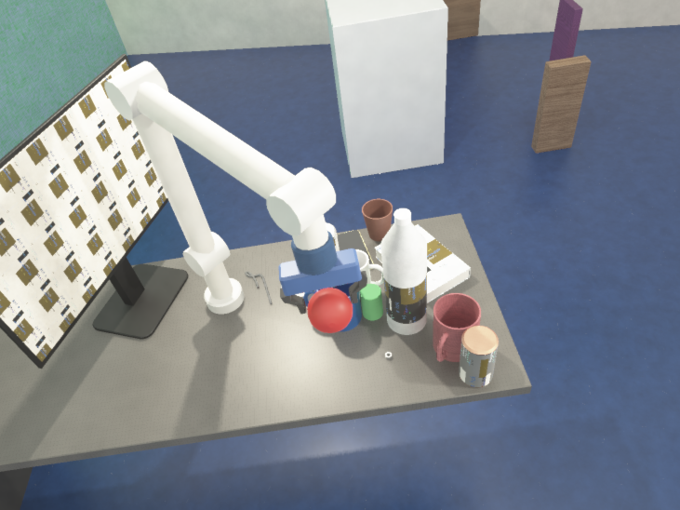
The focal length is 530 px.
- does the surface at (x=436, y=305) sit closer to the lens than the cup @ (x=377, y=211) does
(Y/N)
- Y
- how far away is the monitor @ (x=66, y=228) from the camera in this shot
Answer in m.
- 1.050 metres
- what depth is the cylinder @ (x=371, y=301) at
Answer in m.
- 1.144 metres
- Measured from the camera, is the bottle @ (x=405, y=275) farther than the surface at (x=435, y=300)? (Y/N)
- N
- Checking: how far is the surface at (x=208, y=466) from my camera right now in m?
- 1.843 metres
